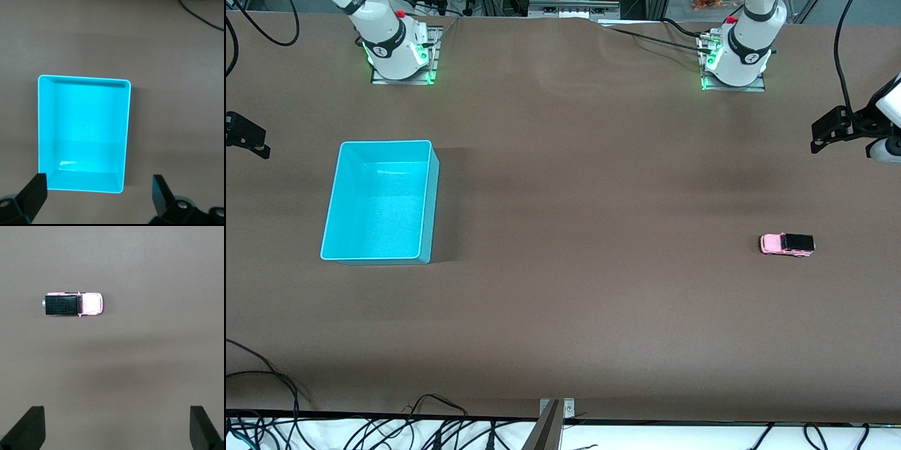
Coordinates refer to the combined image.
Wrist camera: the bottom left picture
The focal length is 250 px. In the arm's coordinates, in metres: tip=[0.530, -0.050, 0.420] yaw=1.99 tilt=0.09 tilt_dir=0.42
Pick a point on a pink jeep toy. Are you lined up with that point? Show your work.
Pink jeep toy: pixel (74, 304)
Where the gripper would land: (129, 311)
Offset right in the image ≈ -0.123 m
Offset up in the image ≈ 0.023 m
Image right, in the arm's axes = (cos(yaw), sin(yaw)) = (cos(1.99), sin(1.99)) = (-0.407, 0.913)
Image up, in the arm's axes = (-sin(yaw), cos(yaw)) = (-0.913, -0.407)
Move = offset right × image right + offset up × image up = -0.123 × (-0.407, 0.913) + 0.023 × (-0.913, -0.407) = (0.029, -0.122) m
Goal = tip + move = (0.530, -0.050) + (0.029, -0.122) = (0.559, -0.172) m
Length of the move = √(0.029² + (-0.122)²) = 0.125 m
Lined up (within 0.02 m)? 0.125 ≥ 0.02, so no
